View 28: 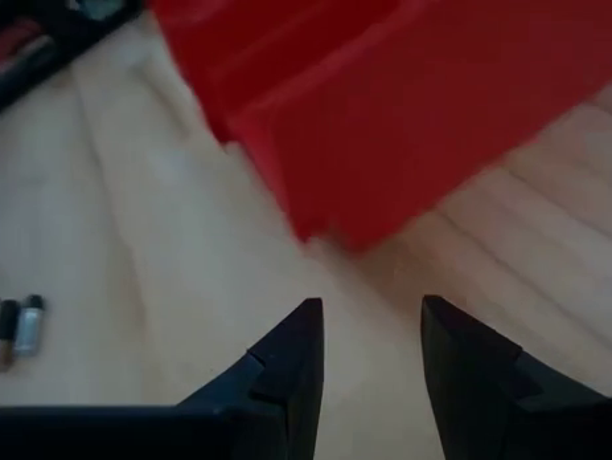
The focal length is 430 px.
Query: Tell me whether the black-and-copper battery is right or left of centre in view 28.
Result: left
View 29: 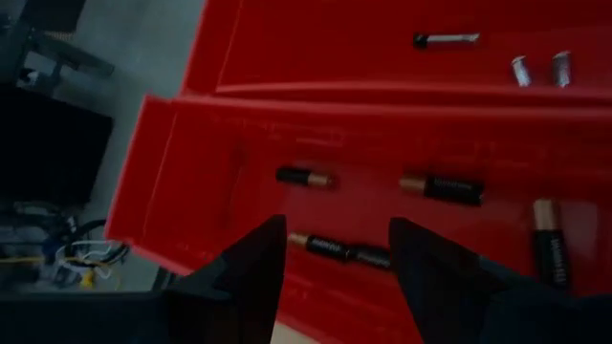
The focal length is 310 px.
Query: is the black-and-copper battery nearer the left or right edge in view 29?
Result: right
